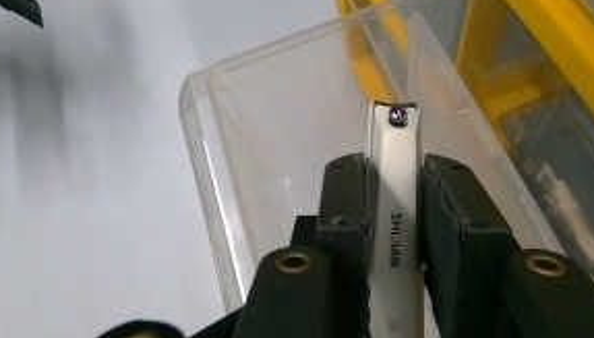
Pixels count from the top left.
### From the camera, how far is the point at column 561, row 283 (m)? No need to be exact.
0.06 m or so.

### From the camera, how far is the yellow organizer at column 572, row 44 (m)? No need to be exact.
0.11 m or so.

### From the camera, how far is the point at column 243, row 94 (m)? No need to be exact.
0.15 m or so.

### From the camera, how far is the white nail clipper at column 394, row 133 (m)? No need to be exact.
0.09 m or so.

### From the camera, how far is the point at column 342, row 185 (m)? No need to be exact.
0.09 m or so.

